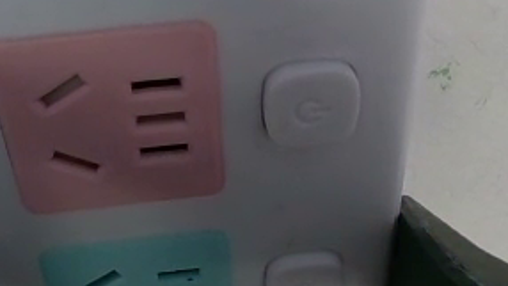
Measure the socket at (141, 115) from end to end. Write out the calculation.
Real span ≈ 3.3 cm
Endpoints: (0, 129), (219, 108)
Span in the image = √((219 − 0)² + (129 − 108)²) = 220 px
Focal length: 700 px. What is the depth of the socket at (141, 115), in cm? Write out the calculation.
Depth = focal length × real span / span in the image = 700 × 3.3 / 220 = 10.5 cm
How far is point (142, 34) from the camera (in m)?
0.098
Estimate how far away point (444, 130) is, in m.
0.155
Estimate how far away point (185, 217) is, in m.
0.118
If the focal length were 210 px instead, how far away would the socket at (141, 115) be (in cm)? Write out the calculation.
Depth = focal length × real span / span in the image = 210 × 3.3 / 220 = 3.1 cm
